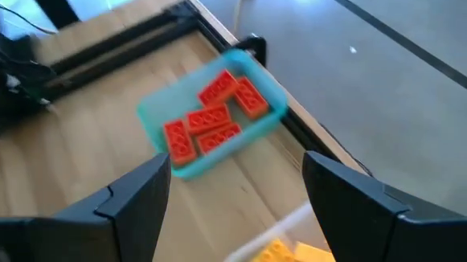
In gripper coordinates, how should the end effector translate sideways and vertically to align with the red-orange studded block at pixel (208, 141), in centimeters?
Aligning the claw with the red-orange studded block at pixel (208, 141) in the gripper's frame takes 2.0 centimeters to the left and 10.6 centimeters down.
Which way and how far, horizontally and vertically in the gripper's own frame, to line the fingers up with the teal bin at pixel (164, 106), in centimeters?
To line the gripper up with the teal bin at pixel (164, 106) in its own frame, it should move 8.8 centimeters to the left and 6.8 centimeters down.
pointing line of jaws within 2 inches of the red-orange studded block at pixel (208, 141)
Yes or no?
no
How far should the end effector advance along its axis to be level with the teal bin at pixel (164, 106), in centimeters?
Roughly 28.2 centimeters.
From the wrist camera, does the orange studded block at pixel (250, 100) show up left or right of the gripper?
Right, judging by the image.
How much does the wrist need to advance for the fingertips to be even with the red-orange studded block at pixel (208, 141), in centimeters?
24.2 centimeters or so.
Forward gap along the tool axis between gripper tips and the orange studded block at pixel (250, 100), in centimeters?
The orange studded block at pixel (250, 100) is 28.7 centimeters ahead.
